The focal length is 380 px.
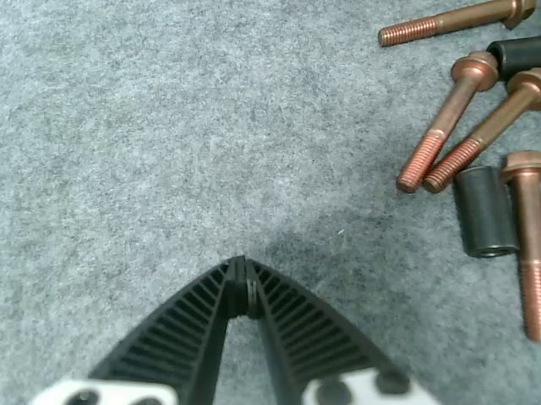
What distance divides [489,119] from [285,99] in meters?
0.094

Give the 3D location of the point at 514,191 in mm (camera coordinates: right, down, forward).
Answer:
(101, -5, 158)

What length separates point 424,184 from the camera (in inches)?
6.58

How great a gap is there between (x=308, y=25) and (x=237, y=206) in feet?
0.366

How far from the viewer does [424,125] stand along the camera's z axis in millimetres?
182

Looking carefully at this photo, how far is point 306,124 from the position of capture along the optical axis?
18.7cm

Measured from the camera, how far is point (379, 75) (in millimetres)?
195

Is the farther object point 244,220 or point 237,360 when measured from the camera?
point 244,220

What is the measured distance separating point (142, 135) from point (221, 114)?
4.1cm

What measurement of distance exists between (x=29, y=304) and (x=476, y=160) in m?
0.207

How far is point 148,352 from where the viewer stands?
0.087 m

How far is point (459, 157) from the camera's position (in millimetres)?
165

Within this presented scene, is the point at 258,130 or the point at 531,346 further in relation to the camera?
the point at 258,130

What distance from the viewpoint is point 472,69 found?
0.175 meters

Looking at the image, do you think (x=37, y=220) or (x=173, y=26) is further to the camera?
(x=173, y=26)

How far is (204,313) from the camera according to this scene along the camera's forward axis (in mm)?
105

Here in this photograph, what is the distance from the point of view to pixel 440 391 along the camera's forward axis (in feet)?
0.462

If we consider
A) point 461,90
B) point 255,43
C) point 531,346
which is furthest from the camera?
point 255,43

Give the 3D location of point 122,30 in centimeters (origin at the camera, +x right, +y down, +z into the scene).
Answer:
(-8.4, -9.9, 22.0)

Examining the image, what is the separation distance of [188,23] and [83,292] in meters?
0.155

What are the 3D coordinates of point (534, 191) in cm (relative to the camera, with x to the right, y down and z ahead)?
(10.7, -0.4, 15.3)

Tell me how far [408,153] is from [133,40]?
16.2 centimetres

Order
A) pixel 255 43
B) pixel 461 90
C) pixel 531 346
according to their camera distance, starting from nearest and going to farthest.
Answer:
pixel 531 346 < pixel 461 90 < pixel 255 43
